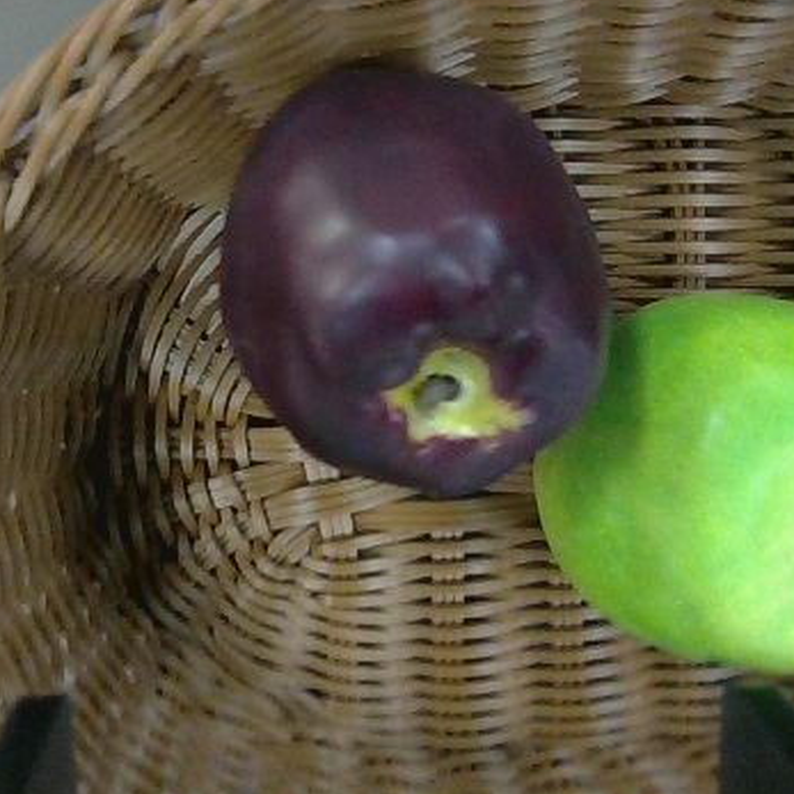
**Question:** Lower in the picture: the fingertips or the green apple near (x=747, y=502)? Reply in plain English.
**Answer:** The fingertips are lower in the picture.

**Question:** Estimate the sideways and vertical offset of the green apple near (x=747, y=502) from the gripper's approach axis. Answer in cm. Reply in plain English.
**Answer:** The alignment correction needed for the green apple near (x=747, y=502) in the gripper's frame is 7.0cm right and 2.1cm up.

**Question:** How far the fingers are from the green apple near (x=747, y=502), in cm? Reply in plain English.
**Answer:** Measured at the fingertips, my distance to the green apple near (x=747, y=502) is 8.5cm.

